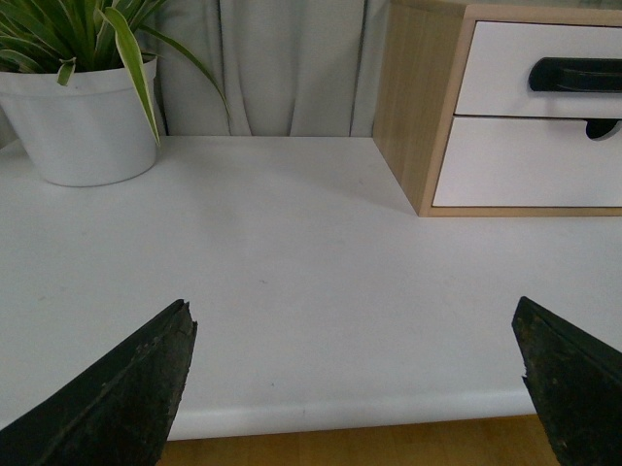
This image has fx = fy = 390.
<question>From this vantage point, how far off is the spot at [381, 279]? No need to be exact.</question>
<answer>It's about 342mm away.</answer>
<question>Work out which of the spot at [135, 297] and the spot at [72, 397] is closer to the camera.</question>
<answer>That's the spot at [72, 397].</answer>
<question>What depth would a depth sensor at the camera report for the spot at [164, 154]? No need to be exact.</question>
<answer>About 577mm.</answer>
<question>Camera distance of the spot at [167, 421]? No need to be exact.</question>
<answer>The camera is 87mm from the spot at [167, 421].</answer>
<question>How far is the spot at [241, 341] to the spot at [72, 397]? No need to be exact.</question>
<answer>It's about 218mm.</answer>
<question>how far apart the spot at [441, 292] and the spot at [164, 154]
No need to be exact.</question>
<answer>It's about 446mm.</answer>
